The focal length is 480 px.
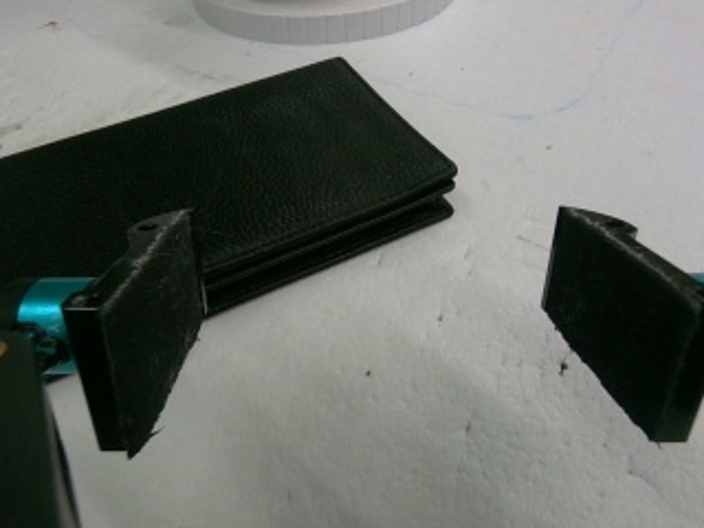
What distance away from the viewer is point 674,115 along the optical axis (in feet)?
0.670

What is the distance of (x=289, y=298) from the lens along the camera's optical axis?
149mm

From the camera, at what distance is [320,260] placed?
0.153 m

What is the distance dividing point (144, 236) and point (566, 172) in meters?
0.155

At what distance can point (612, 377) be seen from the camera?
88 millimetres

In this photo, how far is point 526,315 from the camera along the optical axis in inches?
5.61

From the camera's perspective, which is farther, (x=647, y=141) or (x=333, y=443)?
(x=647, y=141)

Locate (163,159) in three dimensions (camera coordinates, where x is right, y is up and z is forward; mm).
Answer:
(-65, 36, 163)

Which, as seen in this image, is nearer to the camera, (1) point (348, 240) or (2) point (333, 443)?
(2) point (333, 443)

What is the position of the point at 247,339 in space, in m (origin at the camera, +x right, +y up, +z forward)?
(-0.031, -0.022, 0.140)

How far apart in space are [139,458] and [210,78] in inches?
7.32

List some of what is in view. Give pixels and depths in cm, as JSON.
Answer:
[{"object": "wallet", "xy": [201, 188], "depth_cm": 15.4}]

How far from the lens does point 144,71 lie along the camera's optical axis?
24.3cm

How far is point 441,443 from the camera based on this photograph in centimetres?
11.9

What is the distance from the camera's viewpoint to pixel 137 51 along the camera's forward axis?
10.15 inches

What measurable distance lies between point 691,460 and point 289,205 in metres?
0.124

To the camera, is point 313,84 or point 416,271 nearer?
point 416,271

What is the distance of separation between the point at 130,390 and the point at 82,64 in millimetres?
245
